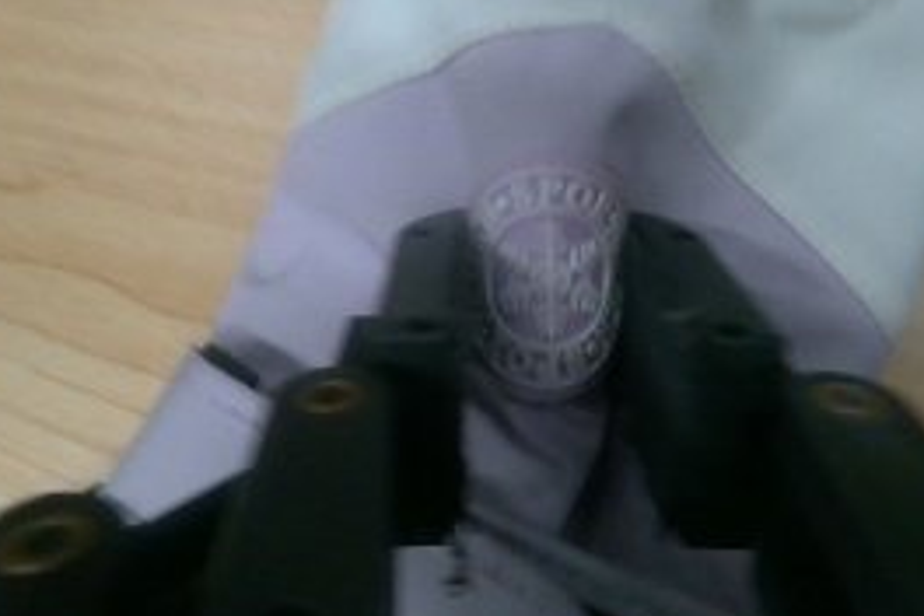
Physically, the round embossed badge is about 2.9 cm in length.
The span of the round embossed badge from edge to edge is 1.7 cm.
Taking depth into account, the round embossed badge at 547,218 and the glove at 687,15 are 5.1 cm apart.
